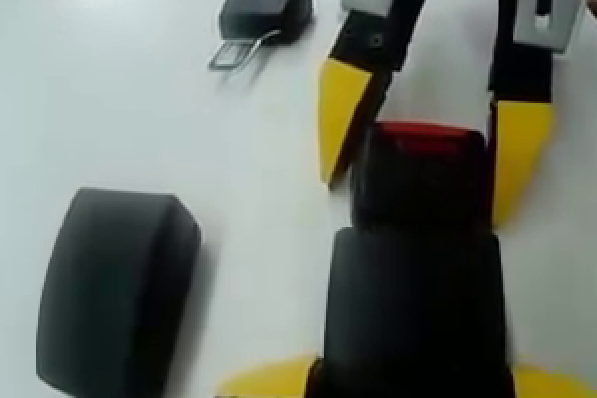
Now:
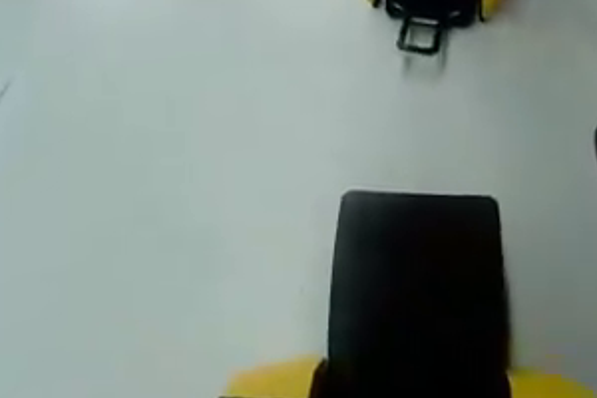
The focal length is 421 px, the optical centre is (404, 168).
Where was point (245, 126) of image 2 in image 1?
[83, 133]
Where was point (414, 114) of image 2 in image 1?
[201, 128]
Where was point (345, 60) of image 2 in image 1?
[171, 81]
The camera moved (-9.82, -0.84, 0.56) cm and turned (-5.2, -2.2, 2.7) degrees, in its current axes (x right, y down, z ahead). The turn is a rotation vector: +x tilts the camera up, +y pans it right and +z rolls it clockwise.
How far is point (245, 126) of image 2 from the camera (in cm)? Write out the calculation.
Same point in image 1: (83, 133)
Lens distortion: too large to triangulate
Depth ≈ 18.0 cm
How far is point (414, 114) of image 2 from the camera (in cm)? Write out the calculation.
Same point in image 1: (201, 128)
Lens distortion: too large to triangulate
Depth ≈ 18.5 cm
